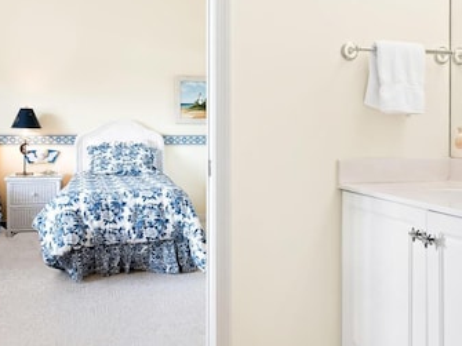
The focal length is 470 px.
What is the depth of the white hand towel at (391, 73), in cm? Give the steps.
Edge pixels: (393, 41), (393, 113)
Actual size ~ 32.4 cm
Apparent size = 113 - 41 = 72 px
Depth = focal length * actual size / apparent size = 470 * 32.4 / 72 = 211.5 cm
